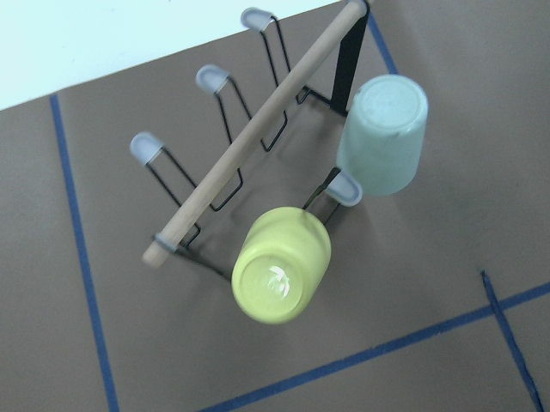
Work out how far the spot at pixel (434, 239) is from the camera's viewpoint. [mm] 430 mm.
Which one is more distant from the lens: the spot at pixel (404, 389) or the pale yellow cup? The spot at pixel (404, 389).
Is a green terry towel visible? No.
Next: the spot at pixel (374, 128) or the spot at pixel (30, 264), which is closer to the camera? The spot at pixel (374, 128).
